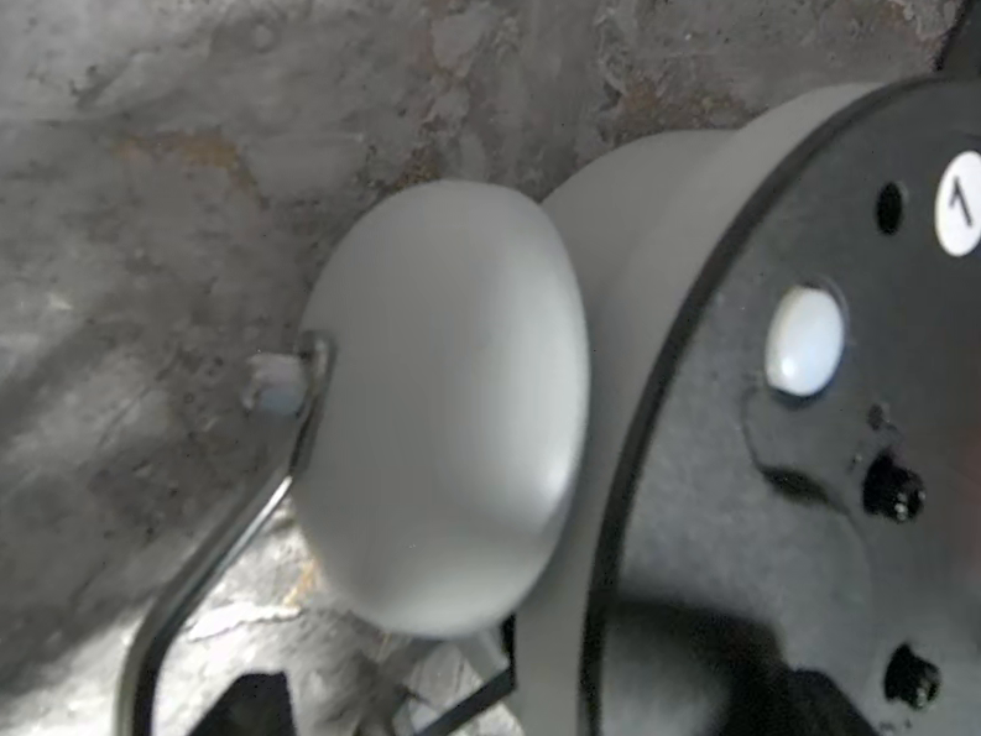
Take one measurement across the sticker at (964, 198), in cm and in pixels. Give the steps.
Actual size ≈ 1.3 cm
Edges: (957, 255), (970, 151)
Apparent size = √((970 − 957)² + (255 − 151)²) = 105 px
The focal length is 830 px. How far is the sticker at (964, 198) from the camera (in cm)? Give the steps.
Depth = focal length × actual size ÷ apparent size = 830 × 1.3 ÷ 105 = 10.3 cm
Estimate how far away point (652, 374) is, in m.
0.084
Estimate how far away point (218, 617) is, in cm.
11.1
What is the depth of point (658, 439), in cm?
8.3
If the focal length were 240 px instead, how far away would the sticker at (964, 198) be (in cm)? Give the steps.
Depth = focal length × actual size ÷ apparent size = 240 × 1.3 ÷ 105 = 3.0 cm
